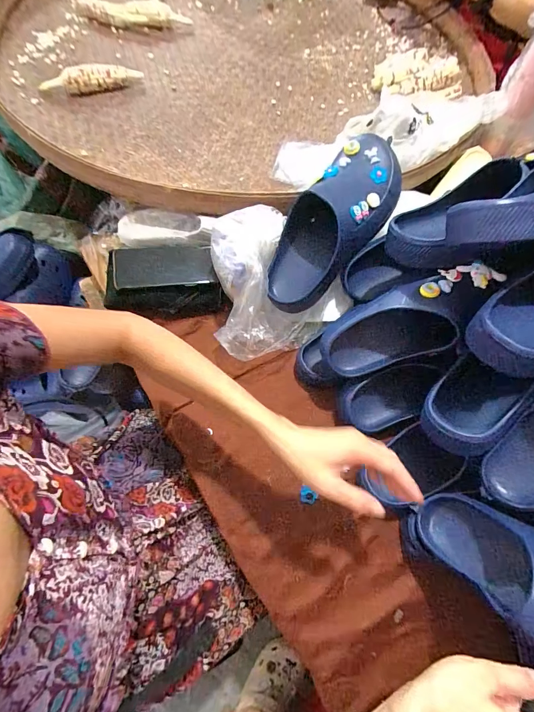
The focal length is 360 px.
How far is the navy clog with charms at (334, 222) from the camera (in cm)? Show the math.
Edges: (394, 152), (268, 297)
Physical size ≈ 29.7 cm
Apparent size = √((394 - 268)² + (297 - 152)²) = 192 px
Distance from the camera = focal length × physical size / apparent size = 360 × 29.7 / 192 = 55.7 cm
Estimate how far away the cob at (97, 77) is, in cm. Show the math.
Edges: (39, 85), (144, 78)
Physical size ≈ 24.1 cm
Apparent size = √((144 - 39)² + (85 - 78)²) = 105 px
Distance from the camera = focal length × physical size / apparent size = 360 × 24.1 / 105 = 82.6 cm
